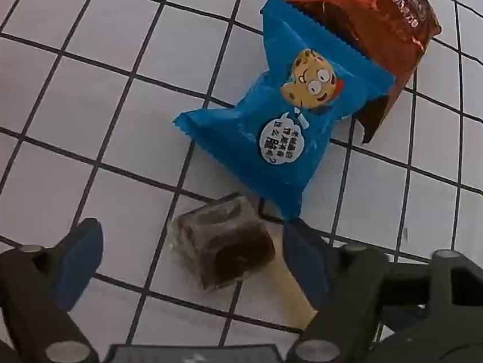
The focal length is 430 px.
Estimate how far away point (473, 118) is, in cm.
22.6
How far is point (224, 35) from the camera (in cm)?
21.9
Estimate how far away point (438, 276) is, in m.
0.077
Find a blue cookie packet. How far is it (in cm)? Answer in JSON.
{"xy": [289, 110], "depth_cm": 16.5}
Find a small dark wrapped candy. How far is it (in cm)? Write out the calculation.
Pixel: (224, 247)
Endpoints: (207, 204), (237, 280)
Size in the image = √((237 - 207)² + (280 - 204)²) = 82 px
Physical size ≈ 3.2 cm
Depth = focal length × physical size / size in the image = 430 × 3.2 / 82 = 16.8 cm
